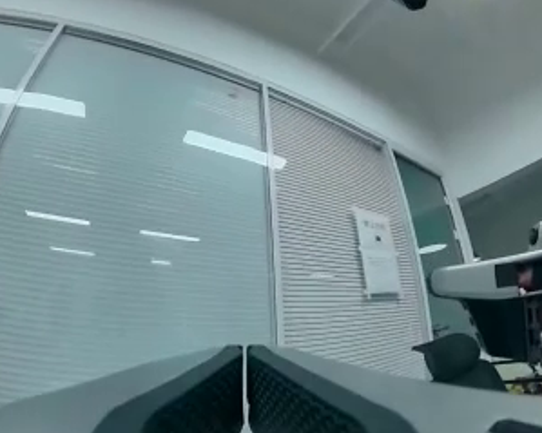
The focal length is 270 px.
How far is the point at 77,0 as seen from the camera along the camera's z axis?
3.210ft

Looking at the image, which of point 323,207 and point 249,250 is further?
point 323,207

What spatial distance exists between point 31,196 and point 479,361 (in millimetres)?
1724

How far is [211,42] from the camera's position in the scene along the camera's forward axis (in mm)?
1366

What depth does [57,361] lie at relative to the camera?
573 millimetres

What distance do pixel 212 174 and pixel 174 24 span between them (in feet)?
3.166

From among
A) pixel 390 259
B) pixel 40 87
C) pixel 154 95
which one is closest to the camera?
pixel 40 87

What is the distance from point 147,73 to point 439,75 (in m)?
3.066

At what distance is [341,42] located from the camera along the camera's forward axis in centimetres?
218.4

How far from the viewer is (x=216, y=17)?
1.499 metres

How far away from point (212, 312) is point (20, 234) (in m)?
0.662

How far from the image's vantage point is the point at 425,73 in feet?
8.702

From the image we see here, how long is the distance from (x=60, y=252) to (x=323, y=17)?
8.632ft

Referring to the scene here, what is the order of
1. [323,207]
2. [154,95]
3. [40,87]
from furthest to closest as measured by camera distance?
[323,207] → [154,95] → [40,87]

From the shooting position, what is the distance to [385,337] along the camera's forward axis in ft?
4.241

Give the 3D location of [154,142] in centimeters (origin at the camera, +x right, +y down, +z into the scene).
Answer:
(-44.5, -29.1, 98.1)

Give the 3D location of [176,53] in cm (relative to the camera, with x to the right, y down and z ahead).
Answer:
(-44.5, -80.0, 116.8)

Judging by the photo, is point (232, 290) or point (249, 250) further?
point (249, 250)

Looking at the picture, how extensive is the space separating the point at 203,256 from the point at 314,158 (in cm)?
84.1

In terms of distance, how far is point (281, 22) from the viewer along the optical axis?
190.8cm

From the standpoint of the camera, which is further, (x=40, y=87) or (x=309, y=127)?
(x=309, y=127)

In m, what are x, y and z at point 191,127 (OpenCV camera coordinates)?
(-0.335, -0.380, 1.099)

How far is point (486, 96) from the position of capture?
2.304 metres
